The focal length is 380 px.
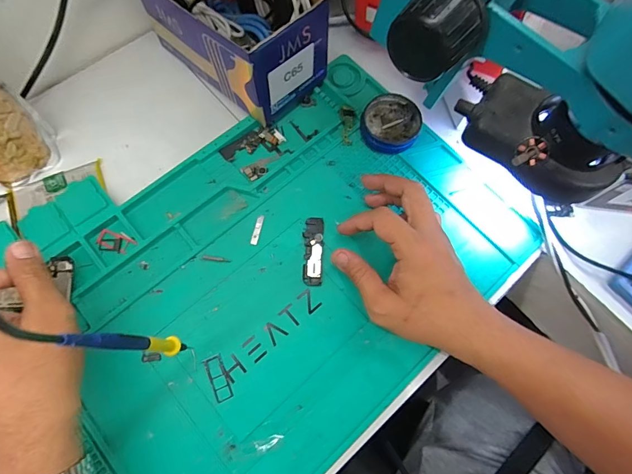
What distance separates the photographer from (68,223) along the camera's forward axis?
35.1 cm

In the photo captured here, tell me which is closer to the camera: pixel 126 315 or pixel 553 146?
pixel 553 146

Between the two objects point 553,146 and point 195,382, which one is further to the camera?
point 195,382

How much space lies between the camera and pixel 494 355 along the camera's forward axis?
0.291 metres

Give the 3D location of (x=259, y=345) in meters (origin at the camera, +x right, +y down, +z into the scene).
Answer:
(-0.051, 0.096, 0.334)

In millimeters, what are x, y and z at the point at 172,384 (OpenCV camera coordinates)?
(-122, 125, 320)

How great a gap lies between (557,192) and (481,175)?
4.38 inches

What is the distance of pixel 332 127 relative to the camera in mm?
408

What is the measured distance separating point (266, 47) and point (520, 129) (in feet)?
0.711

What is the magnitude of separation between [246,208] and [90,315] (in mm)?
170

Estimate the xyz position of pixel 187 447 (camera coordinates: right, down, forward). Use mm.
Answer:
(-105, 171, 306)

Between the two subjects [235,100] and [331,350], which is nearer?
[331,350]

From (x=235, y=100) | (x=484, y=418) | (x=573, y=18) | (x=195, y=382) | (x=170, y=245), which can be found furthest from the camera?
(x=484, y=418)

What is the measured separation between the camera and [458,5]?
22.4 cm

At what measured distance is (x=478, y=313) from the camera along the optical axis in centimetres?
29.8

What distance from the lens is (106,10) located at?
1.350 feet

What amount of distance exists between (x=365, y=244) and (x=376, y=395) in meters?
0.137

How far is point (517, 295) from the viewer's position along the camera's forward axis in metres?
0.472

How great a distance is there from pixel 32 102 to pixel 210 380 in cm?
34.9

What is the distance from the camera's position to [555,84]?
0.246 metres

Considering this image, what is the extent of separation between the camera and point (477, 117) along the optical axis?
29.9cm

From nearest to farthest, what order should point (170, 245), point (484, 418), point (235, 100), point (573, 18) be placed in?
point (573, 18) → point (170, 245) → point (235, 100) → point (484, 418)

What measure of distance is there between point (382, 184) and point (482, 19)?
149mm
